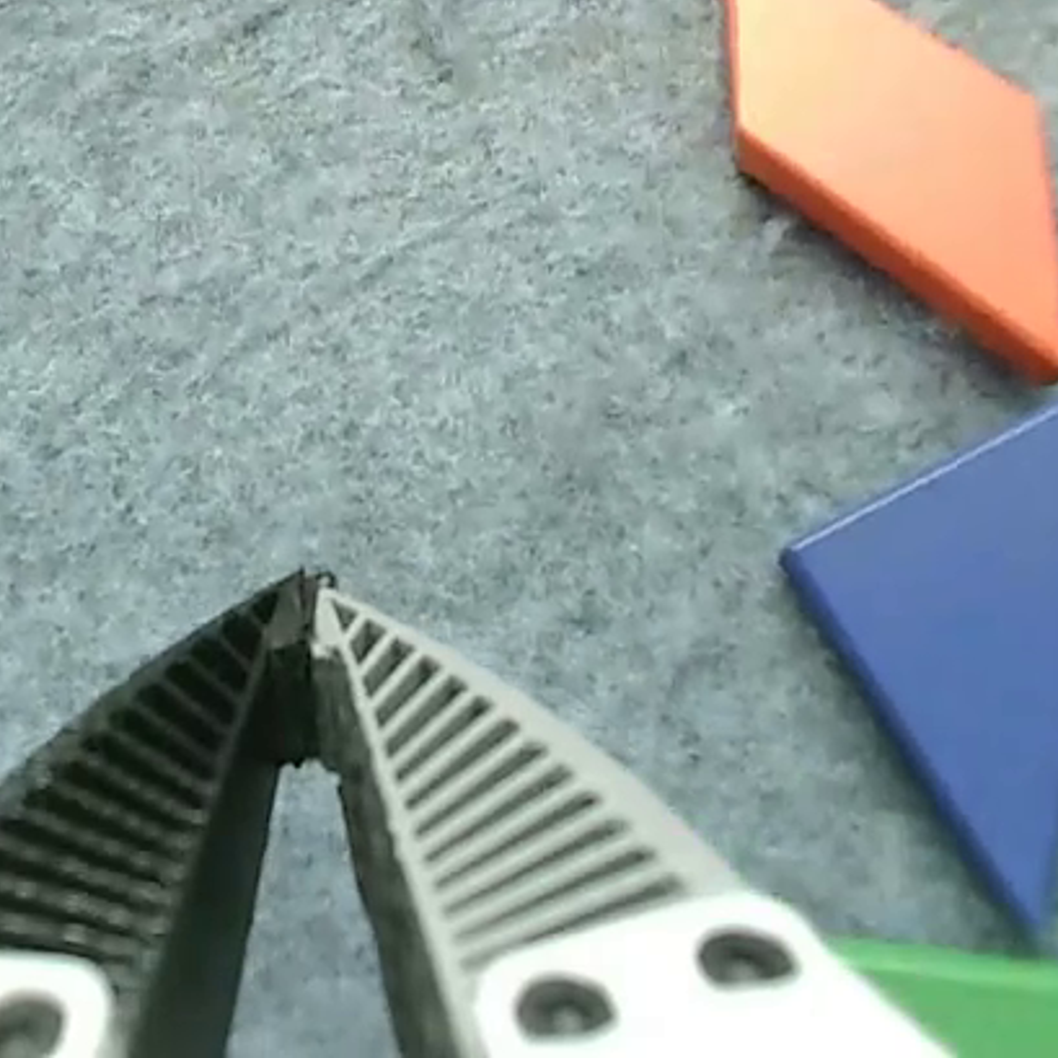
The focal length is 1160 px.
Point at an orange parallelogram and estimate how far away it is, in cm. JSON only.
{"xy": [870, 125], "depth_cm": 14.5}
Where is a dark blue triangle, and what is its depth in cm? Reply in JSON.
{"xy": [960, 591], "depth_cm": 13.0}
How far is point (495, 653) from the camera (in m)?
0.15
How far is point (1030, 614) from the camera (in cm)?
12.8
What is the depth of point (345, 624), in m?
0.12
